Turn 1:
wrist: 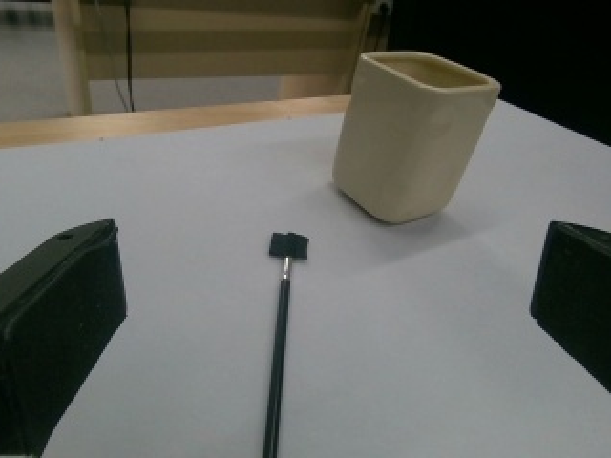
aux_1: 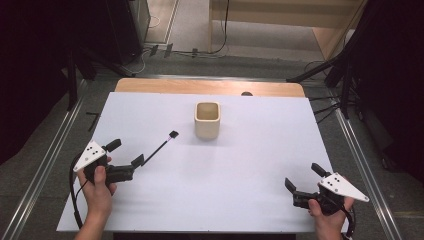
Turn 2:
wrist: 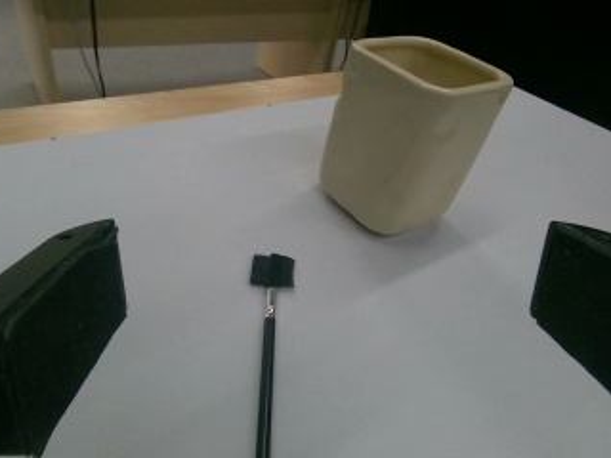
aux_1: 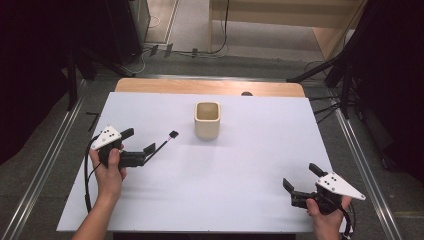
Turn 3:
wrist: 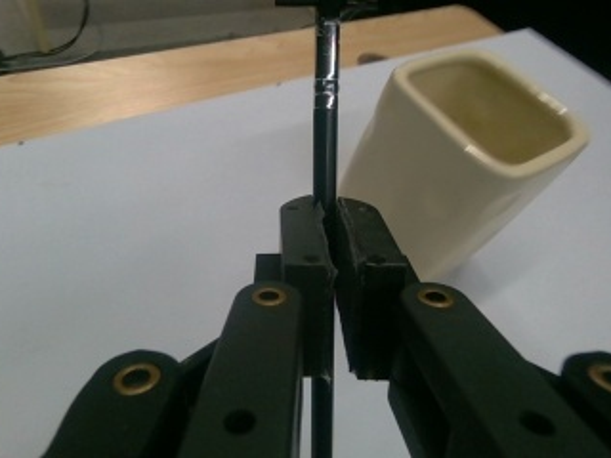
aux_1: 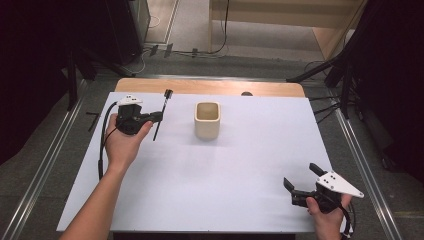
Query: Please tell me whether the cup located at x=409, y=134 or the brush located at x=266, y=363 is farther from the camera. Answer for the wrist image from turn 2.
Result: the cup
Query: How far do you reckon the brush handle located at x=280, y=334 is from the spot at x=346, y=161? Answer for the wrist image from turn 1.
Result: 6.4 in
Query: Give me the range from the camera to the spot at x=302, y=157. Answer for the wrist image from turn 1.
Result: 15.4 in
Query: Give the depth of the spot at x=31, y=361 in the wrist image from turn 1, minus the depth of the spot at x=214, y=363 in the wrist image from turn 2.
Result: -5.3 in
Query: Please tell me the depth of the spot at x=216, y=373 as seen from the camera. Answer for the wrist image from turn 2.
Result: 7.5 in
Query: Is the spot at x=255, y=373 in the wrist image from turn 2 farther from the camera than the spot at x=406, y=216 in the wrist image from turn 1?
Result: no
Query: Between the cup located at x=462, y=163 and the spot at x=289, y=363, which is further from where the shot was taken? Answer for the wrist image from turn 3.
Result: the cup located at x=462, y=163
